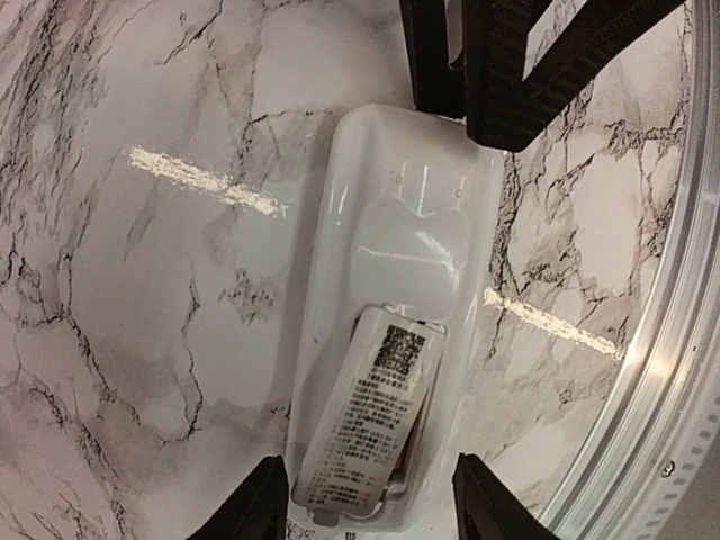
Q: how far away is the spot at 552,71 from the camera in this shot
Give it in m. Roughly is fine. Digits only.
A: 0.07
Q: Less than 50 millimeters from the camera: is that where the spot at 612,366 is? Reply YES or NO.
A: NO
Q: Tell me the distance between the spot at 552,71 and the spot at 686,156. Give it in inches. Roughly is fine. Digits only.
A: 5
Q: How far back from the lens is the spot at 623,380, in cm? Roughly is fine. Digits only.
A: 13
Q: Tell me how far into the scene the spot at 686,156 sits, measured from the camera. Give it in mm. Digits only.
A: 126
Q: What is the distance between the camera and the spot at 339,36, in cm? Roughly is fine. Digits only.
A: 10
